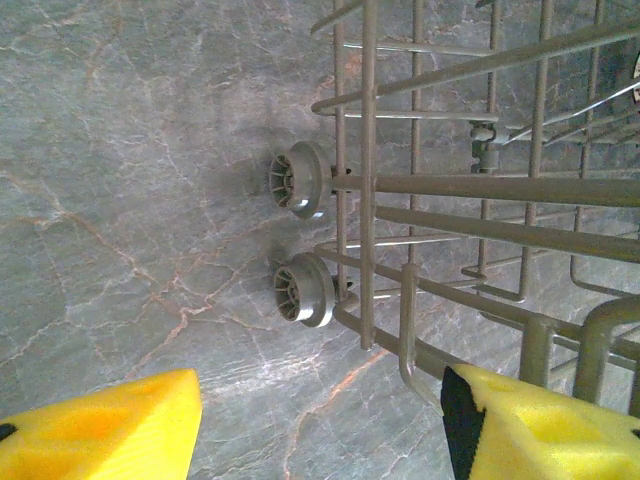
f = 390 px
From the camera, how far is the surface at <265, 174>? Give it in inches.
8
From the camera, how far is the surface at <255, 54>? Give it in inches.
7
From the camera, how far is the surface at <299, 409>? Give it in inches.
9
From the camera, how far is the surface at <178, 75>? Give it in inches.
7
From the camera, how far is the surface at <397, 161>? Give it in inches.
9
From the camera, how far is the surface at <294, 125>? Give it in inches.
8
